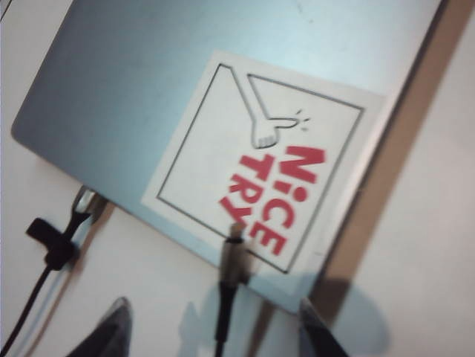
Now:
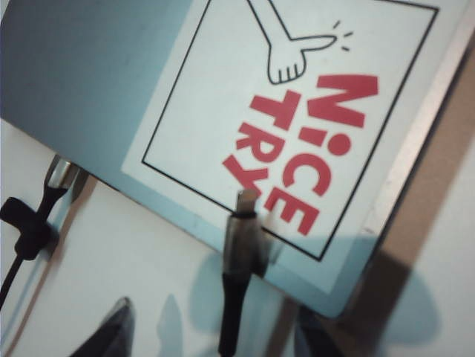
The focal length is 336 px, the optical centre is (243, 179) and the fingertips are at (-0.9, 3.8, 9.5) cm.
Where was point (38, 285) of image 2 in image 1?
[61, 291]
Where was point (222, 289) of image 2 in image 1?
[219, 293]
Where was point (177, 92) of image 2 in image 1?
[185, 147]
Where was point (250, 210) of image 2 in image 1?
[239, 237]
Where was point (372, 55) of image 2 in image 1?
[321, 135]
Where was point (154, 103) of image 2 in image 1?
[167, 154]
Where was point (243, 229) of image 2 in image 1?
[234, 251]
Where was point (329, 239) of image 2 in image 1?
[293, 259]
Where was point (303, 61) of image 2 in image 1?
[276, 134]
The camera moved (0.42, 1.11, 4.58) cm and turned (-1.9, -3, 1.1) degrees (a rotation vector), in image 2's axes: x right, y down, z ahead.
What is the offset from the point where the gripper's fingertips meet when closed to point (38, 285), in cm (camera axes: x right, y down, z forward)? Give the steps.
Match in image 1: (61, 291)
Lens distortion: small
Without the rotation = (61, 291) rotated by (1.9, 3, -1.1) degrees = (87, 279)
Parallax in x = 87 - 38 = 49 px
Pixels from centre = 87 - 243 = -156 px
Depth = (focal length * move right - pixels from centre * move ahead) / parallax = (336 * 0.42 - (-156) * 4.58) / 49 = (141.12 - (-714.48)) / 49 = 855.6 / 49 = 17.5 cm
Right of the camera = (x - centre x) * depth / focal length = (38 - 243) * 17.5 / 336 = -10.7 cm
Down from the camera = (y - centre y) * depth / focal length = (285 - 179) * 17.5 / 336 = 5.5 cm
Offset = (right, down, depth) - fingertips = (-10.7, 5.5, 17.5) - (-0.9, 3.8, 9.5) = (-9.8, 1.7, 8.0) cm
Between the fingers? no
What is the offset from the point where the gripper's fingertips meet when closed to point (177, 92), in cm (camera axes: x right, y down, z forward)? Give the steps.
Match in image 1: (185, 147)
Lens distortion: small
Without the rotation = (185, 147) rotated by (1.9, 3, -1.1) degrees = (202, 137)
Parallax in y = 137 - 92 = 45 px
Pixels from centre = 137 - 179 = -42 px
Depth = (focal length * move down - pixels from centre * move ahead) / parallax = (336 * 1.11 - (-42) * 4.58) / 45 = (372.96 - (-192.36)) / 45 = 565.32 / 45 = 12.6 cm
Right of the camera = (x - centre x) * depth / focal length = (177 - 243) * 12.6 / 336 = -2.5 cm
Down from the camera = (y - centre y) * depth / focal length = (92 - 179) * 12.6 / 336 = -3.3 cm
Offset = (right, down, depth) - fingertips = (-2.5, -3.3, 12.6) - (-0.9, 3.8, 9.5) = (-1.6, -7.1, 3.1) cm
Between the fingers? no
